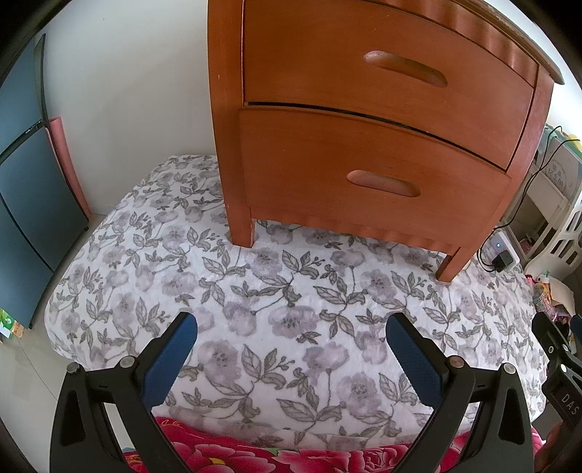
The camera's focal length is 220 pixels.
What's the length of the vector from the surface at (269, 400) to the surface at (453, 285)? Reply in plain English.
It comes to 40.3cm.
What's the length of the vector from the surface at (213, 84) to the surface at (418, 277)? Reply in plain English.
It comes to 46.4cm.
What's the length of the vector from the surface at (393, 183) to the surface at (401, 340)? Reply in plain English.
It comes to 22.1cm.
Depth of the surface at (393, 183) from the viewer? Reply in plain English.
Looks like 25.4cm.
the camera and the surface at (453, 285) less than 30cm apart?
no
I need to know which of the surface at (401, 340) and the surface at (213, 84) is farther from the camera. Reply in plain English.
The more distant is the surface at (213, 84).
Would the surface at (336, 135) be farther from the viewpoint than the surface at (418, 277)?
no
Estimate how far from the lens the surface at (269, 400) is. Reply in plain English.
Close to 25.2cm.
